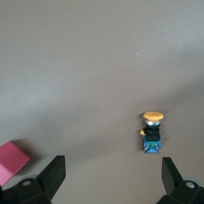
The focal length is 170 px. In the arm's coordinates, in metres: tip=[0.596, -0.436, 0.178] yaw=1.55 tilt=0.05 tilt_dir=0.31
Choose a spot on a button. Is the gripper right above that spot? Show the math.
Button: at (152, 133)
Where the gripper would land: (117, 121)
Gap right in the picture: about 0.067 m
Gap up in the picture: about -0.018 m
Picture right, in the arm's axes = (cos(yaw), sin(yaw)) = (cos(1.55), sin(1.55)) = (0.021, 1.000)
Picture up, in the arm's axes = (-sin(yaw), cos(yaw)) = (-1.000, 0.021)
Move = gap right * picture right + gap up * picture up = 0.067 * (0.021, 1.000) + (-0.018) * (-1.000, 0.021) = (0.019, 0.067) m
New position = tip + move = (0.596, -0.436) + (0.019, 0.067) = (0.615, -0.369) m
Length of the move = sqrt(0.019^2 + 0.067^2) = 0.070 m
Lined up (within 0.02 m)? 0.070 >= 0.02, so no
